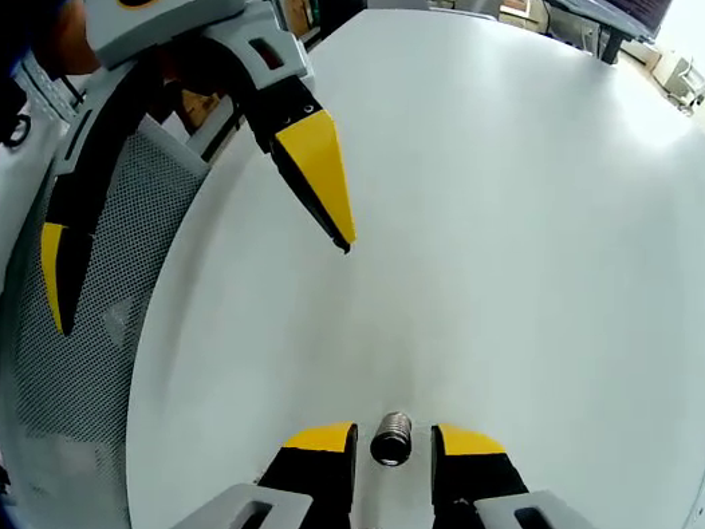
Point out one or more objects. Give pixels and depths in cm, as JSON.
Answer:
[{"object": "spring", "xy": [393, 441], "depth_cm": 8.5}]

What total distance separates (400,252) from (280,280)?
8.0 centimetres

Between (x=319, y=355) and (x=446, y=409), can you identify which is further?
(x=319, y=355)

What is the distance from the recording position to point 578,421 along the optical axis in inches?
4.51

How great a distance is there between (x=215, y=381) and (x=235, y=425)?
3.3 centimetres

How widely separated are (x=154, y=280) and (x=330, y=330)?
201 millimetres

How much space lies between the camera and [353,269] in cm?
17.9

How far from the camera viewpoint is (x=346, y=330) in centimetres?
16.5

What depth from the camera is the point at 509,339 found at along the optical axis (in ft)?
0.48

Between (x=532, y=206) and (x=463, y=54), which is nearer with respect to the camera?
(x=532, y=206)

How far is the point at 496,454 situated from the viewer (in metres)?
0.07

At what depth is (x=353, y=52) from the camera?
29.8cm

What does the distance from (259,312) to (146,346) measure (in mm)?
119

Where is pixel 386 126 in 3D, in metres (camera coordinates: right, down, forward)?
(0.026, -0.121, 0.225)

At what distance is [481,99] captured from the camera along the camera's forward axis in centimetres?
22.7

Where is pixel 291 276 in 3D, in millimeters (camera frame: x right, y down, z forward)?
(-40, 8, 185)

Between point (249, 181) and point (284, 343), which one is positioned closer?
point (284, 343)

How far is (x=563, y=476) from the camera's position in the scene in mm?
102
